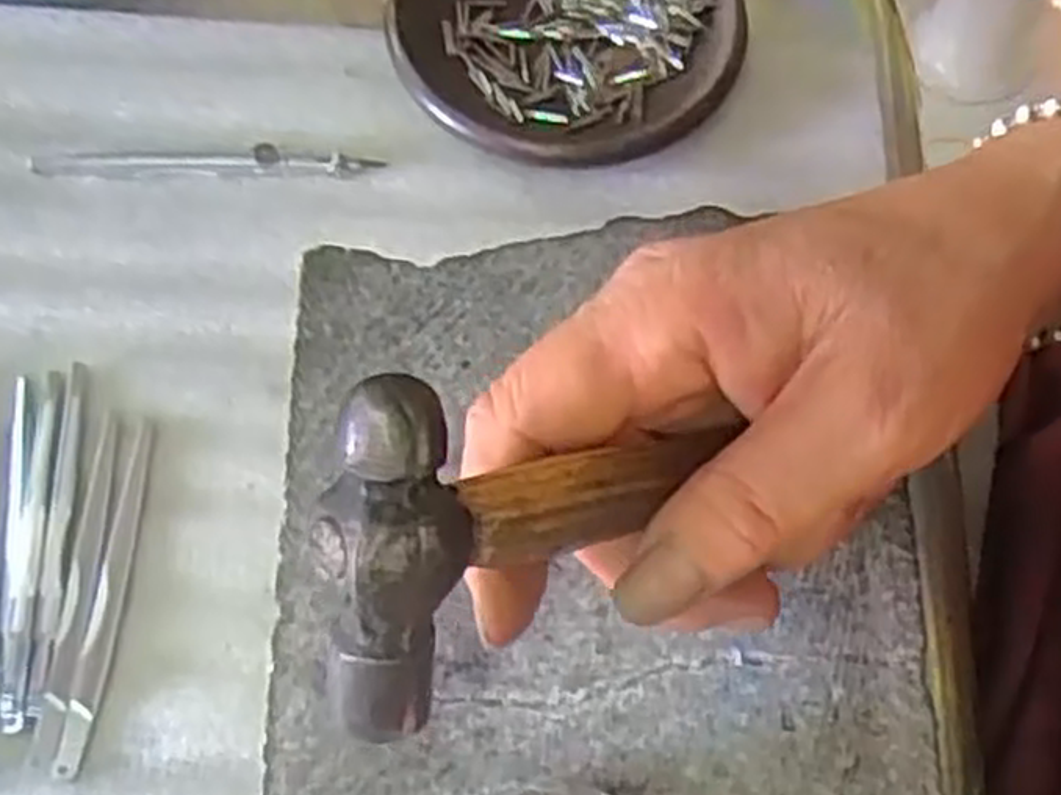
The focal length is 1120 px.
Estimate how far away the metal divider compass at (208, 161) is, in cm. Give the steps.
Edge pixels: (30, 159), (384, 161)
Physical size ~ 11.2 cm
Size in the image = sqrt((384 - 30)**2 + (161 - 159)**2) = 354 px
Depth = focal length * physical size / size in the image = 1120 * 11.2 / 354 = 35.4 cm
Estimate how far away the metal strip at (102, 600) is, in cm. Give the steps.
Edge pixels: (147, 419), (67, 780)
Physical size ~ 10.2 cm
Size in the image = sqrt((147 - 67)**2 + (780 - 419)**2) = 370 px
Depth = focal length * physical size / size in the image = 1120 * 10.2 / 370 = 30.9 cm
